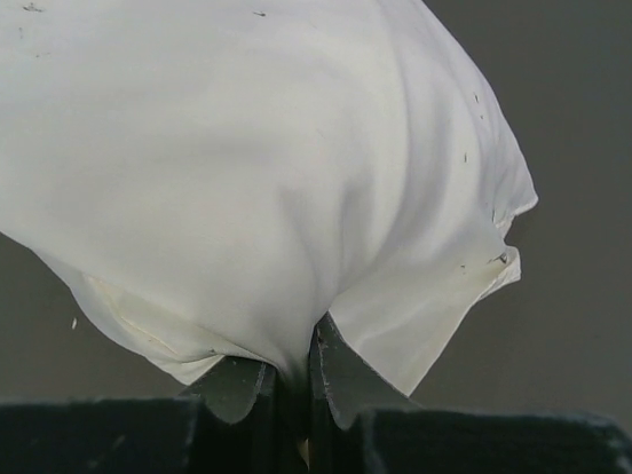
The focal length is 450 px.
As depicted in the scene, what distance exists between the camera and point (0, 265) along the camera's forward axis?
343mm

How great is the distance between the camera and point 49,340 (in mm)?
338

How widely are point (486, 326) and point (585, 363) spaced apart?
10.4 centimetres

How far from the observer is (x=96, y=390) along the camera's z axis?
0.34m

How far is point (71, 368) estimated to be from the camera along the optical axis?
33.6 cm

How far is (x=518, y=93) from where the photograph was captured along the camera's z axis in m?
0.46

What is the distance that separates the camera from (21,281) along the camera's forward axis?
0.34 meters

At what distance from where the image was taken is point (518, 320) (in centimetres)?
40.7

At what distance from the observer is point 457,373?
0.39m

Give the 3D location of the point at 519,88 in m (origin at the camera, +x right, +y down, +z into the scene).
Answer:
(0.208, -0.152, 0.464)

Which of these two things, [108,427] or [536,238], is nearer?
[108,427]

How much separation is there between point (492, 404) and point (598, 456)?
0.40 meters

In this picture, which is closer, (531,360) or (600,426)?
(600,426)

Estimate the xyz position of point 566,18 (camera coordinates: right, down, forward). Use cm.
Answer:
(27.3, -23.8, 49.7)

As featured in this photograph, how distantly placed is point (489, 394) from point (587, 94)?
332 millimetres

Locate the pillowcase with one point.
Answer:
(251,144)

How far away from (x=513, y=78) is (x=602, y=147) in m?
0.12
